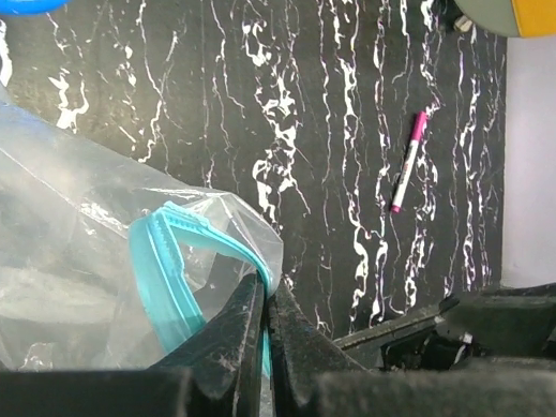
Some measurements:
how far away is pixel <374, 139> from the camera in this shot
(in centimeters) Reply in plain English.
Somewhere near 57.6 centimetres.
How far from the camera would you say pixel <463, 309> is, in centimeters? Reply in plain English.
I'd estimate 22.2 centimetres.
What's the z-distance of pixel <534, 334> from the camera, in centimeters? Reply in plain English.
It's roughly 22.9 centimetres from the lens.
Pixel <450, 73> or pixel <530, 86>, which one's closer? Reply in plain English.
Pixel <450, 73> sits closer.
